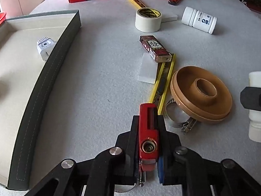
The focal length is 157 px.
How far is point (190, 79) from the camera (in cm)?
19.5
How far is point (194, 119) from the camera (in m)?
0.166
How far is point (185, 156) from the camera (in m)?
0.073
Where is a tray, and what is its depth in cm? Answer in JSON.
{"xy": [46, 70], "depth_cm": 16.2}
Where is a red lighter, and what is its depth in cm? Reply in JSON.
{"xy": [148, 131], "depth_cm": 8.1}
